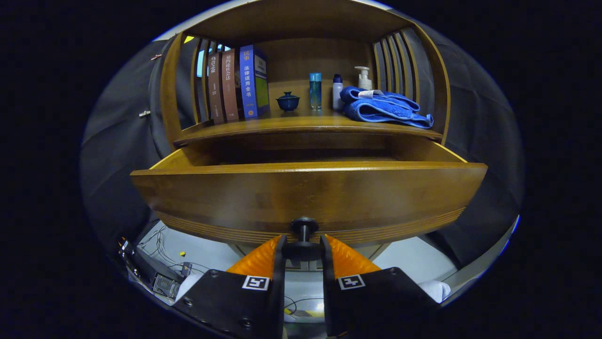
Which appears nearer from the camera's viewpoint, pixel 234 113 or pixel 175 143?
pixel 175 143

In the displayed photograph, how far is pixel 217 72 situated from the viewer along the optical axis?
26.2 centimetres

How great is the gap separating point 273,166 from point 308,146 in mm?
260

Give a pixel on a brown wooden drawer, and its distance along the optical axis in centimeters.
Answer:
[308, 195], 12.2 centimeters

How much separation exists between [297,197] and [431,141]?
0.27m

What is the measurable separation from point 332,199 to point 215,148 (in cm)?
33.3

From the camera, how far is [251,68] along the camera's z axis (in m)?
0.28

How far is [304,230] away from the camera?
126 mm

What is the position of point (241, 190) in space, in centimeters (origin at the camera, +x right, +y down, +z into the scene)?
(-5.2, 1.4, 12.0)

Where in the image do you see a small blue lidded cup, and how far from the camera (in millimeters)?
(288, 101), 383 millimeters

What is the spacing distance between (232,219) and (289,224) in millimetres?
58

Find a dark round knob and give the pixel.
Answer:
(304, 230)

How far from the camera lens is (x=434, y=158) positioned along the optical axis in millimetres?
201

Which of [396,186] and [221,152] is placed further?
[221,152]

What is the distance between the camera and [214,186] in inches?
4.62

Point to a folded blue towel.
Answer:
(383, 107)

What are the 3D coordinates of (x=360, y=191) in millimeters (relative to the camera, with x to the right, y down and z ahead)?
(46, 15, 121)

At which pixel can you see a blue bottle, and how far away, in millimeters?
(315, 90), 384 millimeters

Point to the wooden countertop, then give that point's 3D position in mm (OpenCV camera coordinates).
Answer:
[301,123], at (-5, -97, 236)

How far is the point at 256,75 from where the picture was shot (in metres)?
0.32

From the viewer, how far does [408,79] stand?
24.0cm

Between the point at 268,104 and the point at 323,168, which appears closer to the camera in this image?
the point at 323,168

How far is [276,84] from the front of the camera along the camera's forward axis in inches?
17.67
